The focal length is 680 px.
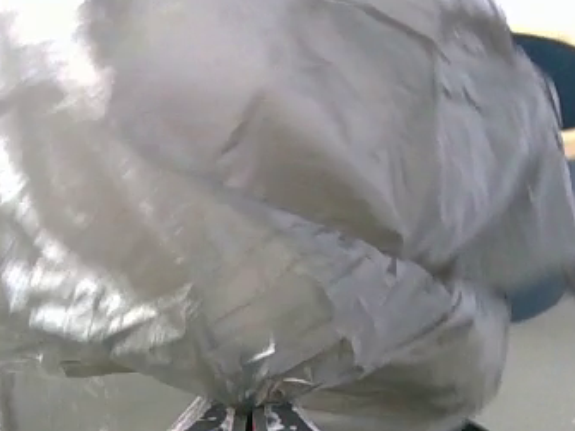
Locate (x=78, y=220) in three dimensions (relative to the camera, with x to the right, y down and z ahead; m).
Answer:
(-0.037, 0.001, 0.119)

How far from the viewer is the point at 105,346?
0.115 metres

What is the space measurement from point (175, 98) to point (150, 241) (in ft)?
0.090

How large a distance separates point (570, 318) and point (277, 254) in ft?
2.470

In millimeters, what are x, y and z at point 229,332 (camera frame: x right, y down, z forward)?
(-10, 20, 113)

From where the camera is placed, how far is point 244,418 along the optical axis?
0.108m

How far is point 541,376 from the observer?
727 millimetres

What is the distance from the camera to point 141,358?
114mm

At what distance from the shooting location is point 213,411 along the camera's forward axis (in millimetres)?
108

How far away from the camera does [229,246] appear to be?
0.117m

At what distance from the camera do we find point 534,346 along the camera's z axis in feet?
2.487

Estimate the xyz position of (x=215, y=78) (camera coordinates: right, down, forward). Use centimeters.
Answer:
(-1.3, -2.5, 12.8)

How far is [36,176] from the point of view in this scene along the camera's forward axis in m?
0.122

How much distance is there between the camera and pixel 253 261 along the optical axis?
0.116 metres

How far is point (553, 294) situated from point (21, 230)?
76.6 centimetres
